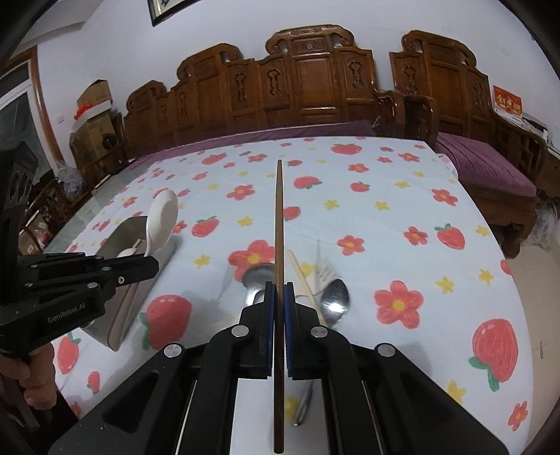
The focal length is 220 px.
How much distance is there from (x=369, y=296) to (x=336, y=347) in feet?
0.502

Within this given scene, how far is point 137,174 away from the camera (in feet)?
2.415

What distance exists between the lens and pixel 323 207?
325 millimetres

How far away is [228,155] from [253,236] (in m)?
0.392

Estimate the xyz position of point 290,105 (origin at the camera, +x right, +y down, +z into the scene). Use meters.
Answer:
(0.067, -0.755, 1.085)

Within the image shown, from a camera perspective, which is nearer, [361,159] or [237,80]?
[361,159]

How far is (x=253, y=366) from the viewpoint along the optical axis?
65mm

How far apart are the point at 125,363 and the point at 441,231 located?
1.468 ft

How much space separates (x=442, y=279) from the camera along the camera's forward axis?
19.1cm

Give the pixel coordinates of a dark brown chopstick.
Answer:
(279, 224)

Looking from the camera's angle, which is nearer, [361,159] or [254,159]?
[361,159]

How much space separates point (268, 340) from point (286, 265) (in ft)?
0.583

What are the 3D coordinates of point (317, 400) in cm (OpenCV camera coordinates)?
(3.2, 13.5, 13.7)

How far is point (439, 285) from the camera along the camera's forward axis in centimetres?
18.7

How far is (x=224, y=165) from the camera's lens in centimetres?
53.7

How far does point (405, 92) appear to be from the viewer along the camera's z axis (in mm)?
848

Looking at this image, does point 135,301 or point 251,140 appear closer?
point 135,301

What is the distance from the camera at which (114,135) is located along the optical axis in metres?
1.355
